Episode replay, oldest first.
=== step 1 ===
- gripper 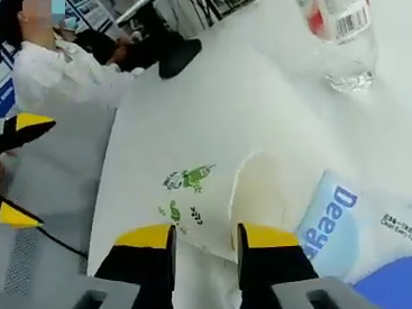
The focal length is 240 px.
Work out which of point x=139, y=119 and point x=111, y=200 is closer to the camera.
Point x=111, y=200
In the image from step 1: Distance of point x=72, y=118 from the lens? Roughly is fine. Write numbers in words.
Thirty-nine centimetres
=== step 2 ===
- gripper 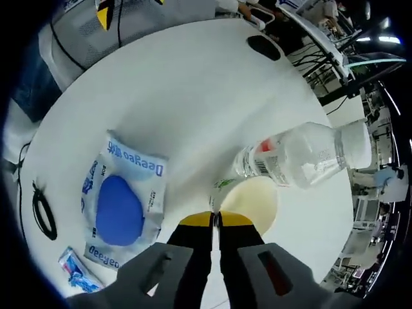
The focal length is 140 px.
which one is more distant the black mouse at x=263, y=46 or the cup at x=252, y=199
The black mouse
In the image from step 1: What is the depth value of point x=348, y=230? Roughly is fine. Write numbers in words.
Twelve centimetres
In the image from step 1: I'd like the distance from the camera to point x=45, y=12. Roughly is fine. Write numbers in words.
Fifty-three centimetres
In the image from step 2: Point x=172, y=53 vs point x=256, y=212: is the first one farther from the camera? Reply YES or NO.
YES
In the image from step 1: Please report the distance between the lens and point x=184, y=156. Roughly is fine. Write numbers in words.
Twenty-six centimetres
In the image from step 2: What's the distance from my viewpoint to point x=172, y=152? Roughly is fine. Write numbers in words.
Eighteen centimetres
